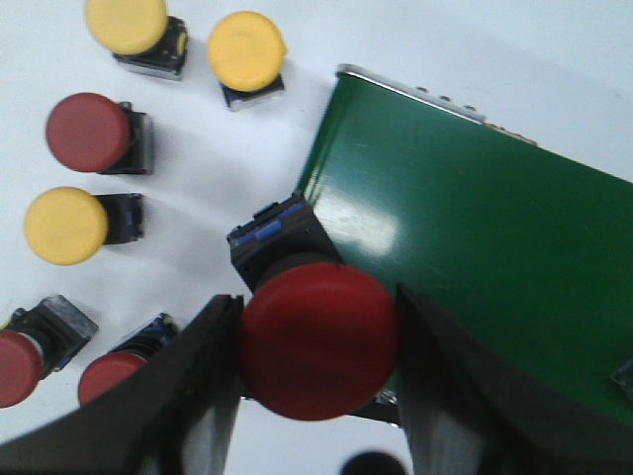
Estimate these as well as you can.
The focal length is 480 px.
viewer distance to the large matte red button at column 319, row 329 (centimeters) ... 11.1
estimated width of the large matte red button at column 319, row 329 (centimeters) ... 3.8
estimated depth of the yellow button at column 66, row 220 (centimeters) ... 23.4
